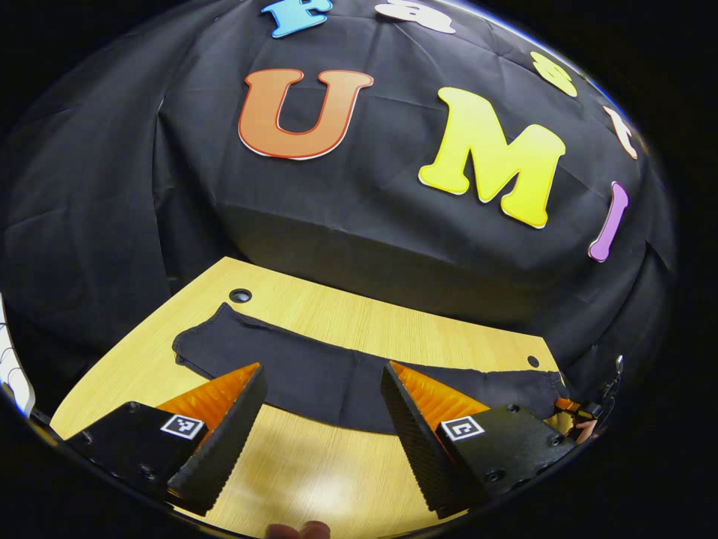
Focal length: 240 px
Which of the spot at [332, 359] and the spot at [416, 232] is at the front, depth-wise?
The spot at [332, 359].
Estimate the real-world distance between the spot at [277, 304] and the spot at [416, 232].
Approx. 363 mm.
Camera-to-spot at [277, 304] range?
Approx. 510 mm.
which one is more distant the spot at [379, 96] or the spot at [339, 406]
The spot at [379, 96].
